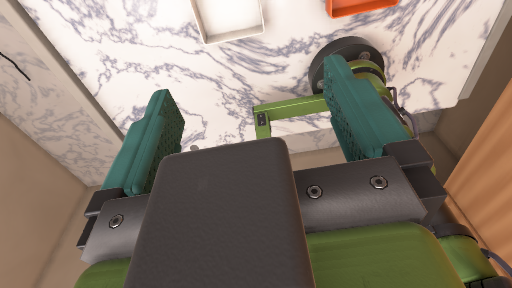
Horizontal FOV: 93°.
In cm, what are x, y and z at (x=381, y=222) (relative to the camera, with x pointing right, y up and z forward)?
(3.2, -2.0, 6.2)

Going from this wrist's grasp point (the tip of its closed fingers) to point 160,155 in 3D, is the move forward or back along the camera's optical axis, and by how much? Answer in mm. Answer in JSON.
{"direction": "back", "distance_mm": 30}

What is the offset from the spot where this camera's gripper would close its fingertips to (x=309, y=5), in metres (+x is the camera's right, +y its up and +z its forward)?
(0.116, 0.253, 0.347)

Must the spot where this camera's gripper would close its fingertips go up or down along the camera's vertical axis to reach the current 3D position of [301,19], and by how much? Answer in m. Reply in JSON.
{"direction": "up", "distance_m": 0.234}

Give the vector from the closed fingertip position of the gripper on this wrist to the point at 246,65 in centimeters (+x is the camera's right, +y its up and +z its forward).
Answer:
(-1.8, 15.7, 43.3)

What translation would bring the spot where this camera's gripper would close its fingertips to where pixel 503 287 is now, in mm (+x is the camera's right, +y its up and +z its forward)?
(218, -157, 54)

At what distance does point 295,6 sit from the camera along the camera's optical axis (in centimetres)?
50.1

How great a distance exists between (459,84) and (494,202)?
33.9 cm

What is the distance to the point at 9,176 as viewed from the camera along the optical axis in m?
1.540

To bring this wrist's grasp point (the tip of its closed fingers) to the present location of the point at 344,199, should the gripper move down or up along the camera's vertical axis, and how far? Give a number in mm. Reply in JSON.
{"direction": "down", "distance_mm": 48}

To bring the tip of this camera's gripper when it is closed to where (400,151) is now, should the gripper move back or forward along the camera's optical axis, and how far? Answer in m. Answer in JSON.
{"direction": "back", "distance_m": 0.072}

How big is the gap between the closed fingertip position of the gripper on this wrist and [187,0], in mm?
435

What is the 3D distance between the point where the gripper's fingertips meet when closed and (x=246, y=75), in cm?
47.2

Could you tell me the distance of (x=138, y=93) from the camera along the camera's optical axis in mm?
626

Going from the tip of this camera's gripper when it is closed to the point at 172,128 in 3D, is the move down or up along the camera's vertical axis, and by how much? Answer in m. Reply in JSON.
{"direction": "down", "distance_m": 0.024}

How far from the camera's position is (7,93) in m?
1.461

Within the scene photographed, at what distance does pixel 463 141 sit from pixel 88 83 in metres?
2.029

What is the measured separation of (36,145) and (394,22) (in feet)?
7.404

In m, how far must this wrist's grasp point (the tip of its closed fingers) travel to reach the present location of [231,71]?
0.468

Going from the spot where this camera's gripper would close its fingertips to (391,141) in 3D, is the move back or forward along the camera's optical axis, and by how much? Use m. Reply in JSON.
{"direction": "back", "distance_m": 0.067}
